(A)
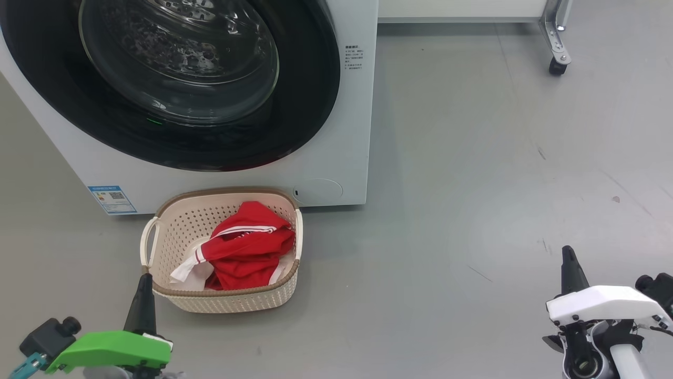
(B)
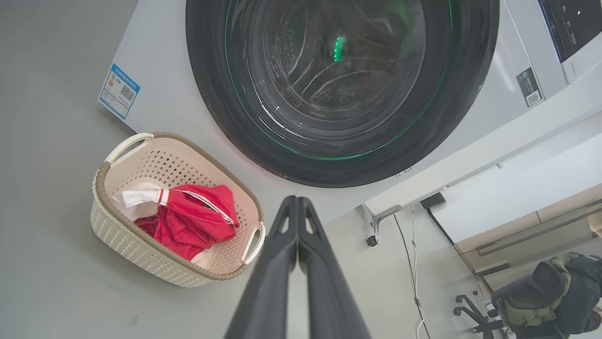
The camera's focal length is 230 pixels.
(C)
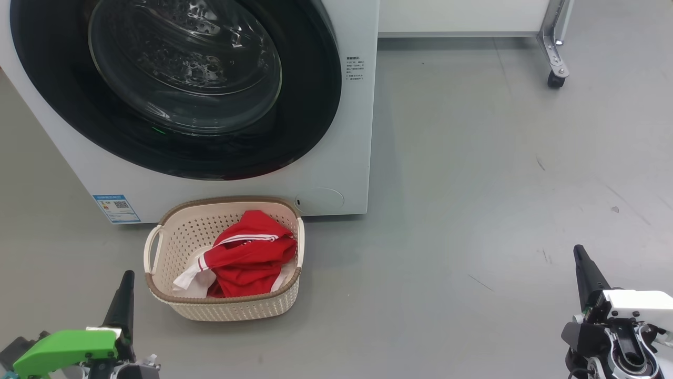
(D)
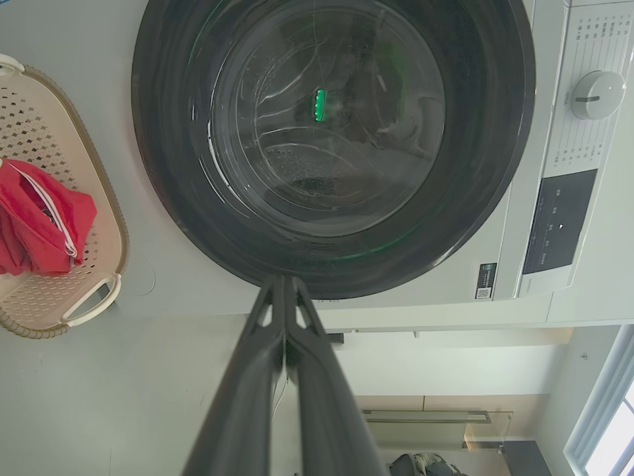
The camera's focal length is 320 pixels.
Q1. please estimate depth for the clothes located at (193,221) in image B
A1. Its depth is about 16 inches.

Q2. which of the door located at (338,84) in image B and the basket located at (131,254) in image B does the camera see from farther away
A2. That would be the door.

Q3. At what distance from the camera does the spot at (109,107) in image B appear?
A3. The spot at (109,107) in image B sits about 19 inches away.

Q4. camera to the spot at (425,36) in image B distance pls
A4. Somewhere near 14 inches.

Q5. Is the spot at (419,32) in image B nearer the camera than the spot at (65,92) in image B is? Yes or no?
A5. Yes.

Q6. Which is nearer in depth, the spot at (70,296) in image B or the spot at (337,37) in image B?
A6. the spot at (70,296) in image B

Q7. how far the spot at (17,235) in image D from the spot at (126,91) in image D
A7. Around 9 inches.

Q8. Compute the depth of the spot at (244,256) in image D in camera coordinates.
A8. That's 18 inches.

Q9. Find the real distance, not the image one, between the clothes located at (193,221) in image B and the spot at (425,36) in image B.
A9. My estimate is 19 inches.

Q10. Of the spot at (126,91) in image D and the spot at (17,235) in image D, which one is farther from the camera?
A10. The spot at (126,91) in image D is the more distant one.

